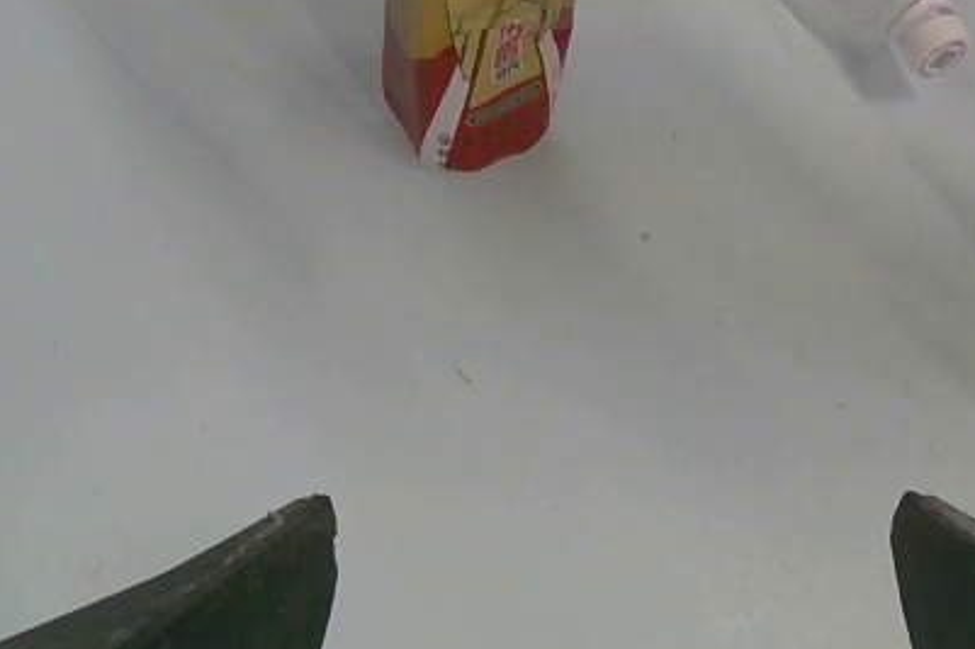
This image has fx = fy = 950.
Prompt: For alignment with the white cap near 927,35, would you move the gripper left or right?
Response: Right

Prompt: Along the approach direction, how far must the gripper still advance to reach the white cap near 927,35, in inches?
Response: Around 13.1 in

